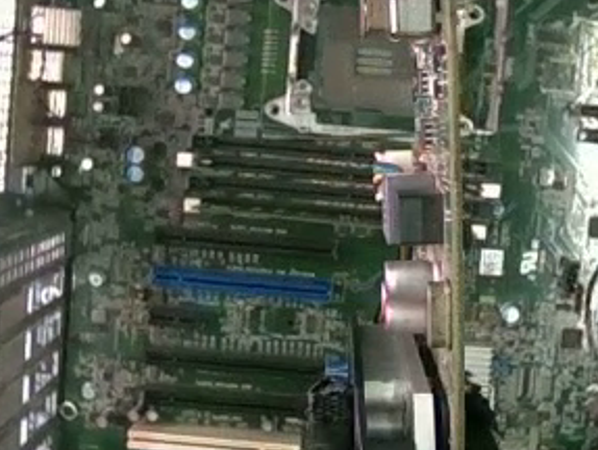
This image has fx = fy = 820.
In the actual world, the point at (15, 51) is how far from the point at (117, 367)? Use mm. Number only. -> 165
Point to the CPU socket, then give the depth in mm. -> (342, 46), 397 millimetres
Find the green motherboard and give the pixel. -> (219, 78)
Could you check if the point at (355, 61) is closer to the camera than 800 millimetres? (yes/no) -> Yes.
